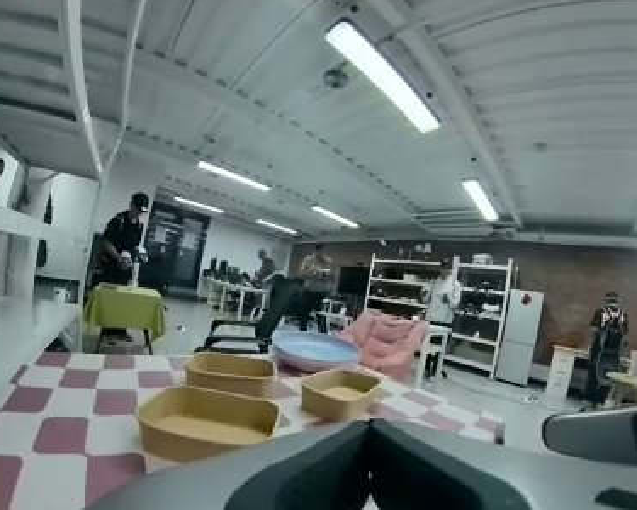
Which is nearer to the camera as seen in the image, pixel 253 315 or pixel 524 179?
pixel 524 179

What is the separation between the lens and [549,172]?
94.24 inches

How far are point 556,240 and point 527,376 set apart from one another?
2.383 metres

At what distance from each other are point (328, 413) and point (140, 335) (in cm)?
345.8

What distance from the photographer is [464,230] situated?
4367 millimetres

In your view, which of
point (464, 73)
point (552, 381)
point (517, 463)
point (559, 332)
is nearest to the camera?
point (517, 463)

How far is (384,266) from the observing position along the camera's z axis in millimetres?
5484

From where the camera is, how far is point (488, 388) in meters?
2.701

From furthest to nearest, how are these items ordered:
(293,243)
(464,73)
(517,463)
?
(293,243) > (464,73) > (517,463)

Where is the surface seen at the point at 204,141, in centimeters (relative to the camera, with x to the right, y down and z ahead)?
(-177.8, -176.6, 387.1)

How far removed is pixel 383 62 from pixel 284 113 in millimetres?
1669

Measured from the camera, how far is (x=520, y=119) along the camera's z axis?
1.922 m

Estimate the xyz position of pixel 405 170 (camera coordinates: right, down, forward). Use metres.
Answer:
(1.229, -1.269, 3.608)

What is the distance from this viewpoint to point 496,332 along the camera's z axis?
3.421 meters

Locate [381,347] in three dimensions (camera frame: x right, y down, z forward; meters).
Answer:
(0.489, 0.734, 1.900)

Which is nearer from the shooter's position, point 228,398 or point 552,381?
point 228,398

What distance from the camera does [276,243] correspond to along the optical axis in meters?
6.163

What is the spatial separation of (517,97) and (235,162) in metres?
4.166

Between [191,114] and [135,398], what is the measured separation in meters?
3.794

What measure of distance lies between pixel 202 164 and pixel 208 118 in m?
0.737

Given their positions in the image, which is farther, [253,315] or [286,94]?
[253,315]

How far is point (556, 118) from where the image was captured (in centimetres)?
167.5

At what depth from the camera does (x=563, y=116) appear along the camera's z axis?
161.5 centimetres
